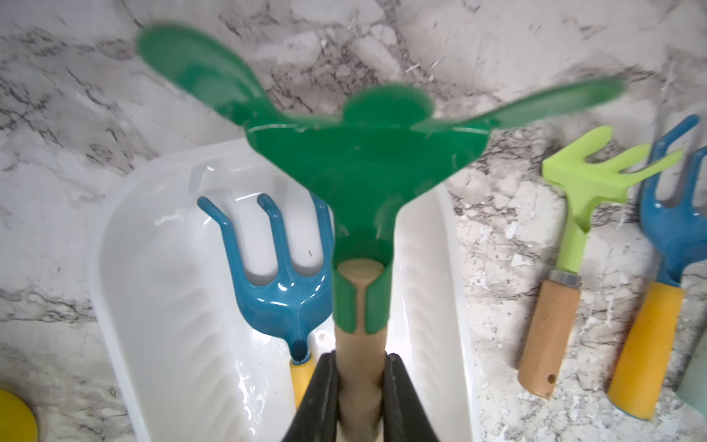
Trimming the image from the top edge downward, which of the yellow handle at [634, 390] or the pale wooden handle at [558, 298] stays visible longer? the yellow handle
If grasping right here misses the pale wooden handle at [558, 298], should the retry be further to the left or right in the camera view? right
